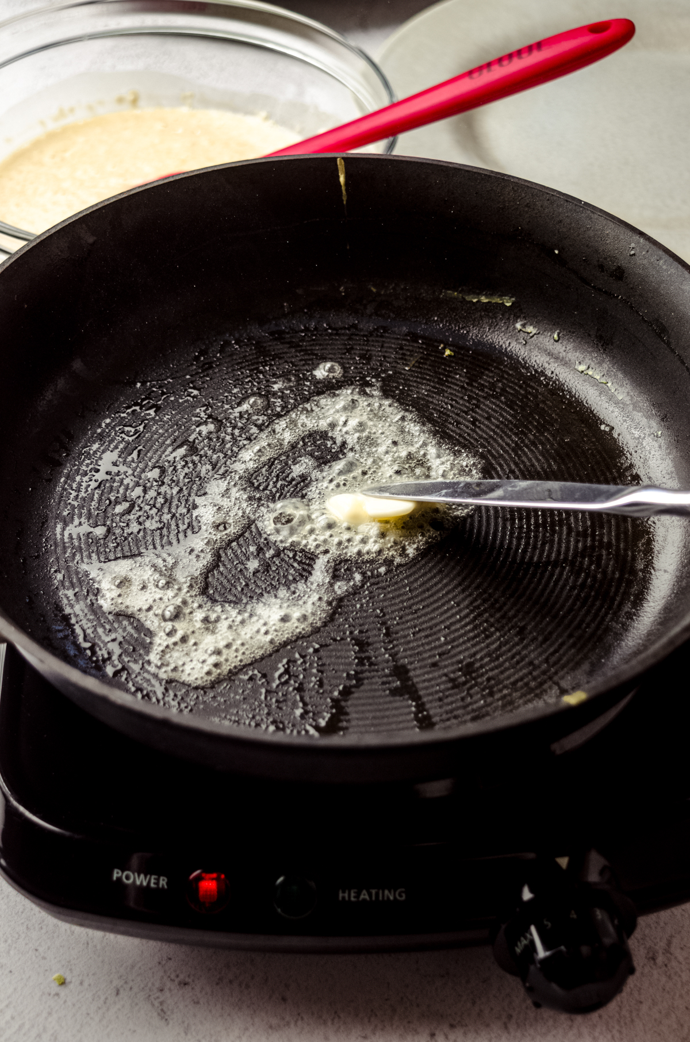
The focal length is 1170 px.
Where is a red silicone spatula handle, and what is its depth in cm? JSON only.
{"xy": [476, 87], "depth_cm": 51.7}
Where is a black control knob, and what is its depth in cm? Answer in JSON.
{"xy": [569, 934], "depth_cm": 32.2}
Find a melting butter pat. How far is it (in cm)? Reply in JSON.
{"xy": [367, 509], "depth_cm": 42.5}
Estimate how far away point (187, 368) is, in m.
0.485
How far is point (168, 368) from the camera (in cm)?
48.5
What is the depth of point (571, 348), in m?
0.497
